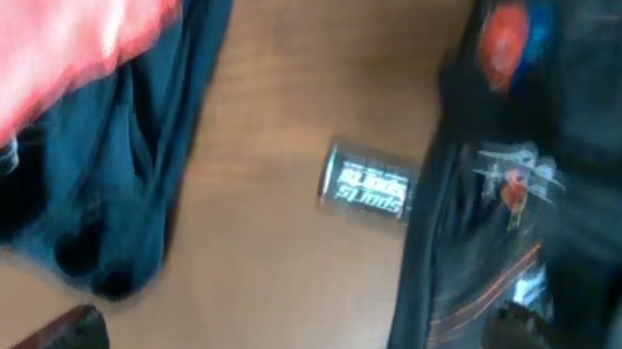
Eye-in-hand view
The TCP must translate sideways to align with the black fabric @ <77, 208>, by 104 millimetres to the left.
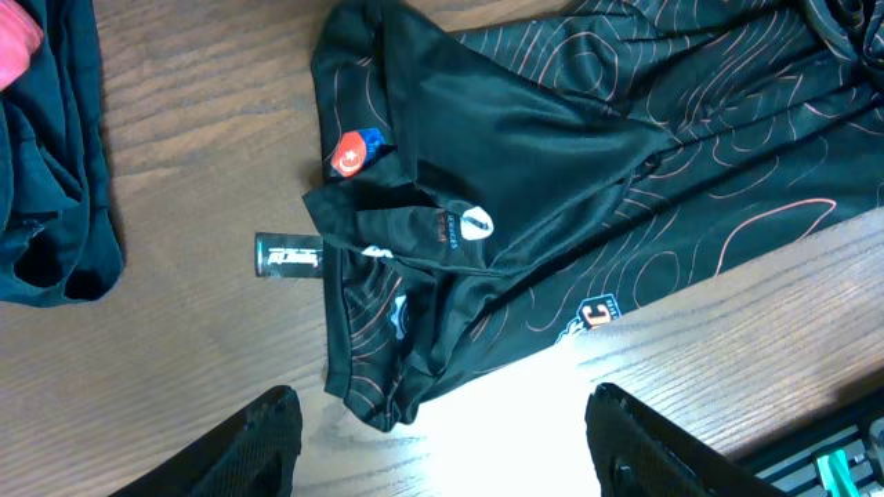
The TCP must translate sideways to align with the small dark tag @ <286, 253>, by 111 millimetres to the left.
